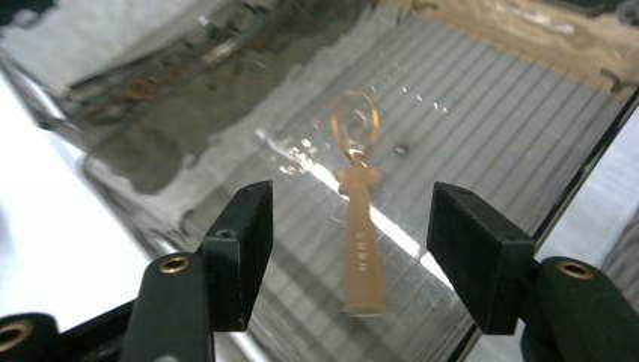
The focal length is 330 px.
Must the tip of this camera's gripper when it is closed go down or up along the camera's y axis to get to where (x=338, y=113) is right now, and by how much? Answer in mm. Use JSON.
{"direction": "up", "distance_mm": 52}

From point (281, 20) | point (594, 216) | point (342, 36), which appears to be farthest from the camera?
point (281, 20)

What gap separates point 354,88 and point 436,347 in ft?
0.546

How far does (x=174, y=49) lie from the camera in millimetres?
283

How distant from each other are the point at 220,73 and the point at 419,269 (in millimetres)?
205

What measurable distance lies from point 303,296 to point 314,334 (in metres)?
0.019

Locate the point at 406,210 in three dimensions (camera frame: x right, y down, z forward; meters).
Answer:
(0.049, 0.016, 0.183)

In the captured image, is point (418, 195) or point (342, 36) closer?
point (418, 195)

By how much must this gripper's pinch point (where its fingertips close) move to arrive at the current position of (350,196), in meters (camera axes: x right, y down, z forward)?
(0.009, 0.003, 0.080)

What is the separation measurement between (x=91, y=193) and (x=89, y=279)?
0.062 m

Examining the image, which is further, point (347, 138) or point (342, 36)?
point (342, 36)

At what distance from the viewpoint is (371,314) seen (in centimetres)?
16.1

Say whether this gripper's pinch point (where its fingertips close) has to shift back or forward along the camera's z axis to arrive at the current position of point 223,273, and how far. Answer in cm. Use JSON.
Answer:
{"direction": "back", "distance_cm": 4.1}

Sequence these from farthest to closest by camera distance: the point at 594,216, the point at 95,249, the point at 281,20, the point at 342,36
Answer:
the point at 281,20 > the point at 342,36 > the point at 95,249 > the point at 594,216

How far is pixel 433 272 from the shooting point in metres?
0.166

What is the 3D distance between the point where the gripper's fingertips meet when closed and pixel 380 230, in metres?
0.075

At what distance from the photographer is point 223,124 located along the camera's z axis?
9.17 inches

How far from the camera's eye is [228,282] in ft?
0.236

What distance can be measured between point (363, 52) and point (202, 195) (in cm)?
15.6

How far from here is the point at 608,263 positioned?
0.156 metres

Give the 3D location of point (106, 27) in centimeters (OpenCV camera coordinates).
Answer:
(-17.9, -12.9, 27.4)

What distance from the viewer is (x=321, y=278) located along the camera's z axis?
0.173 m

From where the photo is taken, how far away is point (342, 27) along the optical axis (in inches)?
10.13

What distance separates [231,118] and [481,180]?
16.8cm

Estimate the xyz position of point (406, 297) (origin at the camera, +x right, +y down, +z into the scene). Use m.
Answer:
(0.043, 0.058, 0.162)

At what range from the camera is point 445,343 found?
15.0 cm

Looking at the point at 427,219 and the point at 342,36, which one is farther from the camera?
the point at 342,36
